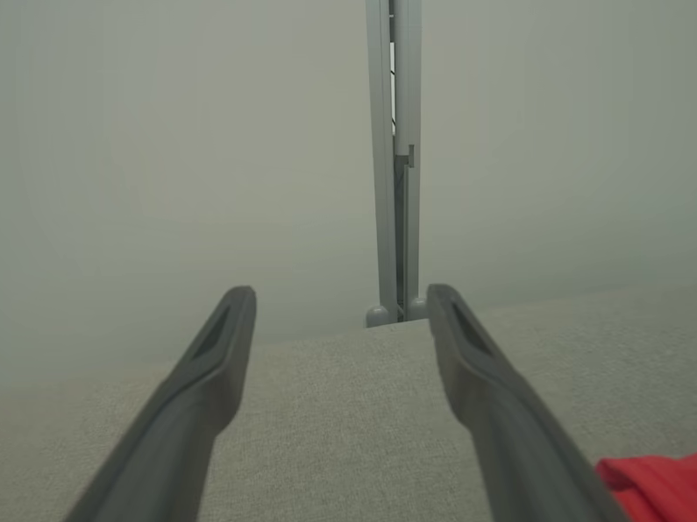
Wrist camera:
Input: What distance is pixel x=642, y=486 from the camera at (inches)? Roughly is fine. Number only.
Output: 7
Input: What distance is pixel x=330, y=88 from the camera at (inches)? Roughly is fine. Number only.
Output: 24
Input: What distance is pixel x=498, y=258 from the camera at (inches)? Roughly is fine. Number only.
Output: 30
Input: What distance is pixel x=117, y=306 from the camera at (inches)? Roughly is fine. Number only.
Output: 27
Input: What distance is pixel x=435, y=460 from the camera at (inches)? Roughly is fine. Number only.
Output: 10
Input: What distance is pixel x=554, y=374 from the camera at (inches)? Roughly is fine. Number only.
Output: 13
